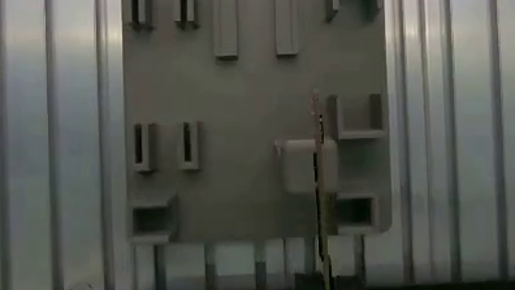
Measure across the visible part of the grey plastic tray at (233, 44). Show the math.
True size ≈ 20.0 cm
Opposite edges: (126, 105), (386, 97)
Apparent size = √((386 − 126)² + (105 − 97)²) = 260 px
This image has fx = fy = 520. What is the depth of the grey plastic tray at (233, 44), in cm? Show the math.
Distance from the camera = focal length × true size / apparent size = 520 × 20.0 / 260 = 40.0 cm
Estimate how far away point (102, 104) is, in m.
0.409
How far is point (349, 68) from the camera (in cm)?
41.0
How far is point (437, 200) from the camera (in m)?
0.418
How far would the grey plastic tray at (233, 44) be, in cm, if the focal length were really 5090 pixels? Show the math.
Distance from the camera = focal length × true size / apparent size = 5090 × 20.0 / 260 = 391.5 cm
